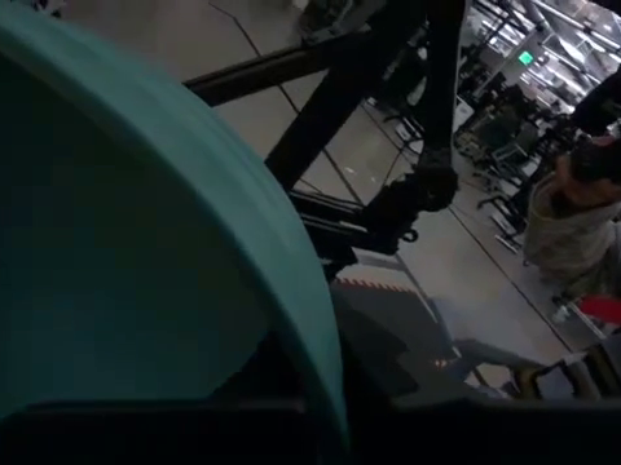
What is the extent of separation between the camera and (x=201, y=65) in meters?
2.599

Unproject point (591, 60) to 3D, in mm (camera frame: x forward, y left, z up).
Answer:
(4142, -2670, 1644)

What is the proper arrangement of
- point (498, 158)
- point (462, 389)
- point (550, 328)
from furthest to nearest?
point (498, 158)
point (550, 328)
point (462, 389)

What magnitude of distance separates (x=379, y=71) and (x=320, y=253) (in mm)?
261

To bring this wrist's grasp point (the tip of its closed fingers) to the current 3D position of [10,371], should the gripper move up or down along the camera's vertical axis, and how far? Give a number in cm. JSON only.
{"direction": "down", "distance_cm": 2.9}

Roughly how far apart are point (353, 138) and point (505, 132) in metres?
2.018

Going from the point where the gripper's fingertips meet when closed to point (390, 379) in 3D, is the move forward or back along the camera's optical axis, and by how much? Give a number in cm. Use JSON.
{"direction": "back", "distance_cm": 4.7}

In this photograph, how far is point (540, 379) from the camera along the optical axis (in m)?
0.659

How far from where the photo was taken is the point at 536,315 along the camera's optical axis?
3.147m

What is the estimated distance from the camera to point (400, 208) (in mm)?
606

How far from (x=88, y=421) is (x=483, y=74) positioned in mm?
5240

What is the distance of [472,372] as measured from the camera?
2.264 ft

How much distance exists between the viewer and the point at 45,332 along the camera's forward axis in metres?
0.141

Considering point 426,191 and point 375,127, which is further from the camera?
point 375,127

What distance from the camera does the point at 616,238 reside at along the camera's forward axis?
0.641m

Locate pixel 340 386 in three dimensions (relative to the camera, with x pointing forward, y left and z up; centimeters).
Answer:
(7.1, -0.5, -2.6)

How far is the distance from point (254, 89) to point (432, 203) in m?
0.330

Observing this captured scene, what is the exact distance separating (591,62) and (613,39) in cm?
23.7

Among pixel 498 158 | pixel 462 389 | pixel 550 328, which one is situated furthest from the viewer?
pixel 498 158

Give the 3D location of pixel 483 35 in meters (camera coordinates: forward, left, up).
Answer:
(4.603, -1.843, 2.115)

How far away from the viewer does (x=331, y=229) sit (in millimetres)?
565

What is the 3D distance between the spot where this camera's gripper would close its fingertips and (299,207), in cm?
46.7

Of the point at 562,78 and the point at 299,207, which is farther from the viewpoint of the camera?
the point at 562,78

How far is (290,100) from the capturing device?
10.860 feet

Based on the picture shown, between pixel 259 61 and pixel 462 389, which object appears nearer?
pixel 462 389

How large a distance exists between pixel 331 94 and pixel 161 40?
258.2 centimetres

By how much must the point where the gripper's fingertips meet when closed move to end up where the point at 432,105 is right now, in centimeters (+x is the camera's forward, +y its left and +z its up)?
(41.6, -14.6, 17.7)
